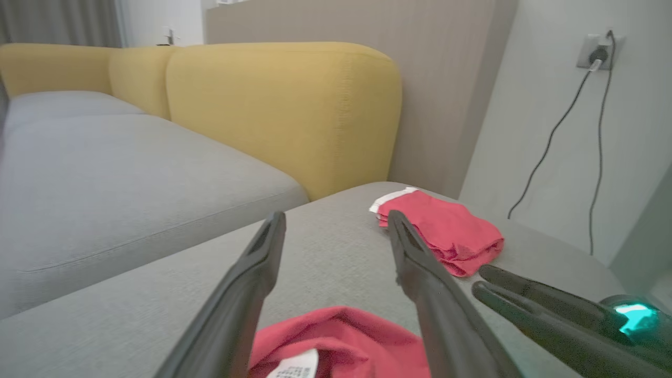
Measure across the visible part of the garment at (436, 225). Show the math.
Real size ~ 16.8 cm
Opposite edges: (390, 194), (489, 261)
Apparent size = sqrt((489 - 390)**2 + (261 - 194)**2) = 120 px
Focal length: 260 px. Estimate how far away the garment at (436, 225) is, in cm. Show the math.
Distance = focal length * real size / apparent size = 260 * 16.8 / 120 = 36.4 cm
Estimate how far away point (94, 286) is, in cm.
25.3
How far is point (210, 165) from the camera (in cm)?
62.0
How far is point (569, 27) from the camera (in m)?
0.657
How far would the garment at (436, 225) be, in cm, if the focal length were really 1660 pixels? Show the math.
Distance = focal length * real size / apparent size = 1660 * 16.8 / 120 = 232.4 cm
